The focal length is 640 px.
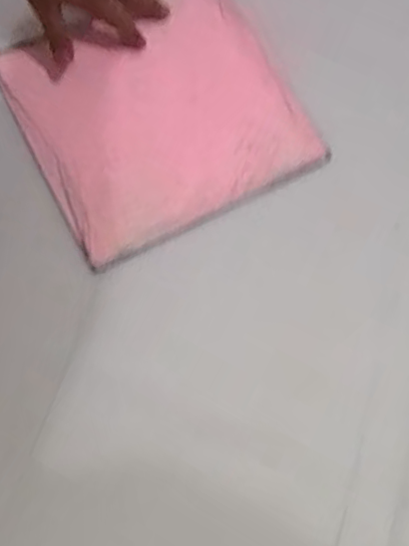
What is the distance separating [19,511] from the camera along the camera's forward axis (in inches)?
19.76

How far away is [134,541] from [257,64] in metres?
0.45

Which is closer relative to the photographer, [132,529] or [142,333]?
[132,529]

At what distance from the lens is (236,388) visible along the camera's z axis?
55.1cm

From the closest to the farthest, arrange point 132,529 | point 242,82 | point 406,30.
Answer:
point 132,529
point 242,82
point 406,30

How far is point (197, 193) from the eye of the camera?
0.60 m

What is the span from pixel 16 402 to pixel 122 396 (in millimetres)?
86

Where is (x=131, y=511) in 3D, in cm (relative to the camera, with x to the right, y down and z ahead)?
(-5.7, 18.4, 50.9)

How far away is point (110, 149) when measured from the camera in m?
0.60

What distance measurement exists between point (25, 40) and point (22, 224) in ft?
0.60

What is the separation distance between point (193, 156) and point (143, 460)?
27.5 centimetres

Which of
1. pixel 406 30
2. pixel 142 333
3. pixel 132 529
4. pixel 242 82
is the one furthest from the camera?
pixel 406 30

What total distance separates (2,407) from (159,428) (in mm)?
128

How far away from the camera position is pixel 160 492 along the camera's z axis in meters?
0.52

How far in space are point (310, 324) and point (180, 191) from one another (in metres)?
0.17

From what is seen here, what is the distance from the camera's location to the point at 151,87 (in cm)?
61.2

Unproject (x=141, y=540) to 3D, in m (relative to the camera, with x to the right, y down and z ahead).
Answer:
(-0.048, 0.204, 0.503)

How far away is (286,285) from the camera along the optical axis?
0.59 m

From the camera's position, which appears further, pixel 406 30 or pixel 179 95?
pixel 406 30

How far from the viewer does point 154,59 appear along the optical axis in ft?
2.05

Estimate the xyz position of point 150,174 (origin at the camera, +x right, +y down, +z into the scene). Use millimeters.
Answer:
(-50, -93, 597)

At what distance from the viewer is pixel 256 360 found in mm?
563

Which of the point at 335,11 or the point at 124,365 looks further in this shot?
the point at 335,11
